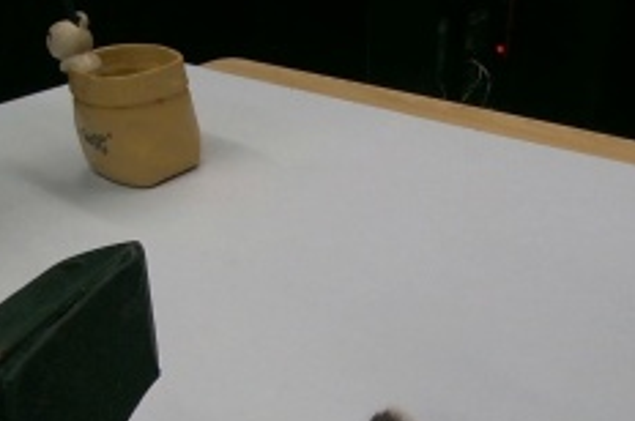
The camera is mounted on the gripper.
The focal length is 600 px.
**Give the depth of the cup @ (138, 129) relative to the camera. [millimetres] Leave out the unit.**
377

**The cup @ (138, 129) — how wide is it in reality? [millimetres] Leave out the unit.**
75

